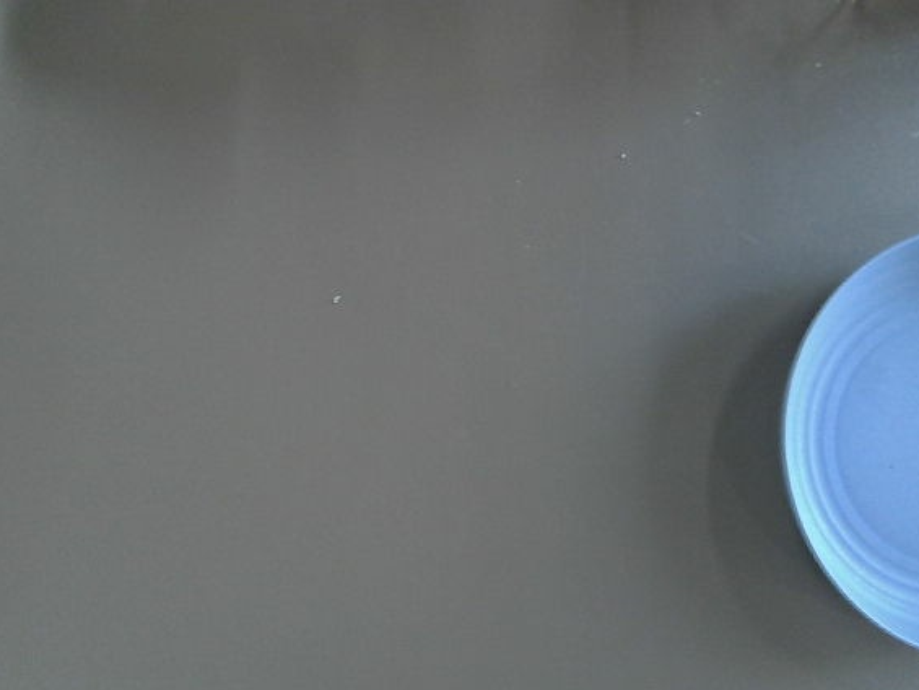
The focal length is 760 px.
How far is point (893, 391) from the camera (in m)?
0.41
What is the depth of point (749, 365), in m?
0.41
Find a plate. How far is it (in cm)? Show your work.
Pixel: (893, 440)
Edges: (868, 261), (868, 619)
Size in the image = 619 - 261 = 358 px
Actual size ≈ 18.1 cm
Depth = focal length * actual size / size in the image = 760 * 18.1 / 358 = 38.4 cm
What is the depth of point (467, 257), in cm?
39.7
